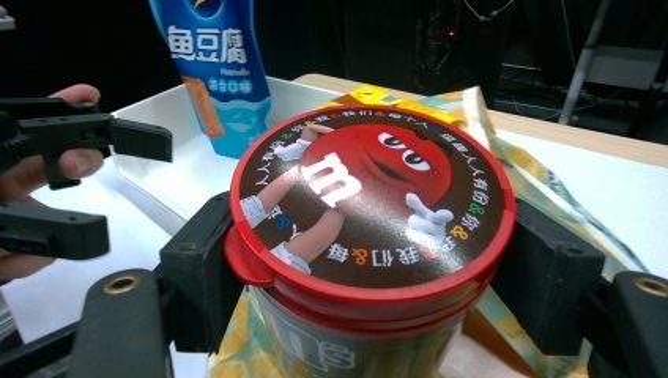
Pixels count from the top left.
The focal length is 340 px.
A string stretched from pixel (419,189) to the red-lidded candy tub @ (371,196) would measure 1.1 centimeters.
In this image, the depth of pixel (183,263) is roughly 6.6 centimeters.
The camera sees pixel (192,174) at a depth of 43.8 centimeters.
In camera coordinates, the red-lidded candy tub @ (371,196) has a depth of 7.5 centimeters.
